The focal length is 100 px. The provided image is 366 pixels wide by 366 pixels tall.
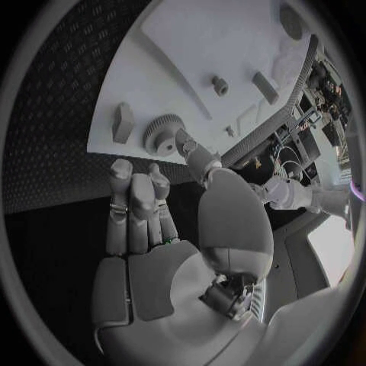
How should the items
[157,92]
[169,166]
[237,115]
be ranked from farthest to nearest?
[169,166]
[237,115]
[157,92]

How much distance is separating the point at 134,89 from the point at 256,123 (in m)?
0.34

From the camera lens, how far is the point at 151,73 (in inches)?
2.58

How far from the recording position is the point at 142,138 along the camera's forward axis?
12.5cm

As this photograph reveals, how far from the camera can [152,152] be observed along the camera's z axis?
13.9 centimetres

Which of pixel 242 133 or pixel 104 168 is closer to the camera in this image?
pixel 104 168

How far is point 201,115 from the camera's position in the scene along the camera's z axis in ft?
0.46

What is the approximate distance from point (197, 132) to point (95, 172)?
180 millimetres

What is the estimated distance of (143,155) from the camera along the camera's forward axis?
0.519ft

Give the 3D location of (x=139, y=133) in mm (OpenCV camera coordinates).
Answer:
(-51, -48, 117)

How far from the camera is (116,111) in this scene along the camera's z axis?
7.8 cm

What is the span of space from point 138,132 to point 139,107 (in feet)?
0.10

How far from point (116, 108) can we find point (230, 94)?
0.14m

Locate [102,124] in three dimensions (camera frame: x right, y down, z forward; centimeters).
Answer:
(-7.7, -4.6, 7.9)

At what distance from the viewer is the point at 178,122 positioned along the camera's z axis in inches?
4.65

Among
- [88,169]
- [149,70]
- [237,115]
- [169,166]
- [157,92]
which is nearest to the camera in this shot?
[149,70]

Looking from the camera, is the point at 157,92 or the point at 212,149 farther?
the point at 212,149

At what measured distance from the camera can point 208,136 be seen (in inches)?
8.16

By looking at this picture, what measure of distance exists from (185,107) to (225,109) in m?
0.07

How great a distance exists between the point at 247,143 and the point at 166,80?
49.1 centimetres

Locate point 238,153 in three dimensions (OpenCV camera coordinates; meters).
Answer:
(0.319, -0.126, 0.502)

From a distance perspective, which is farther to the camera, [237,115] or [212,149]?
[212,149]

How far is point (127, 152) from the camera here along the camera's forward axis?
13.4 cm
